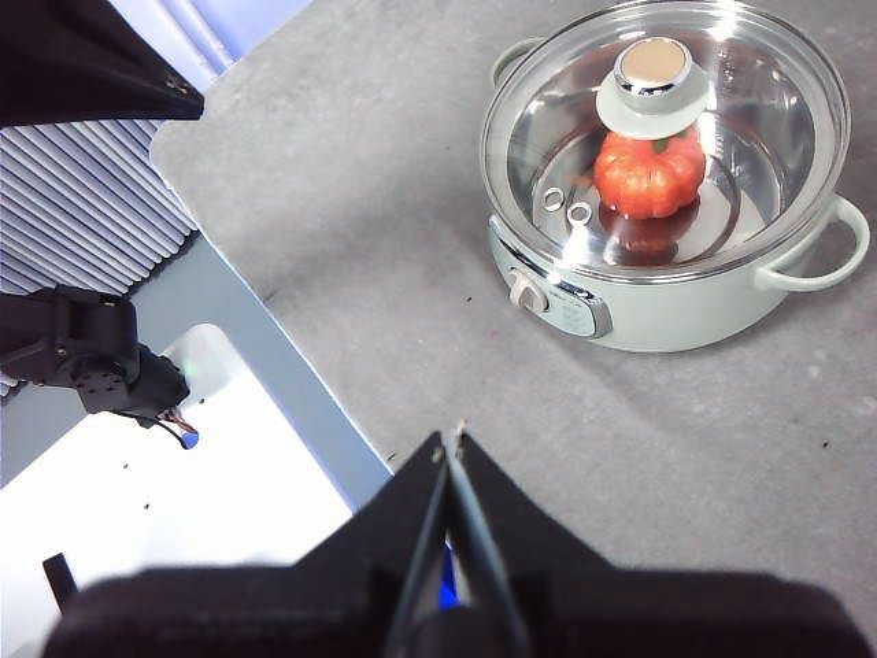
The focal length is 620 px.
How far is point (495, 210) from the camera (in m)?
0.450
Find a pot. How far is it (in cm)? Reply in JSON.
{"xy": [683, 280], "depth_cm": 38.2}
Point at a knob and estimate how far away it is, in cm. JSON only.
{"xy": [525, 294], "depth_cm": 45.7}
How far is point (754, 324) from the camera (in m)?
0.492
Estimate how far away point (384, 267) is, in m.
0.609
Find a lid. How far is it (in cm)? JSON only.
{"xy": [677, 76], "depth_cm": 37.9}
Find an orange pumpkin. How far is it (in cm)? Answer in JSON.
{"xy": [647, 178], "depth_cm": 45.4}
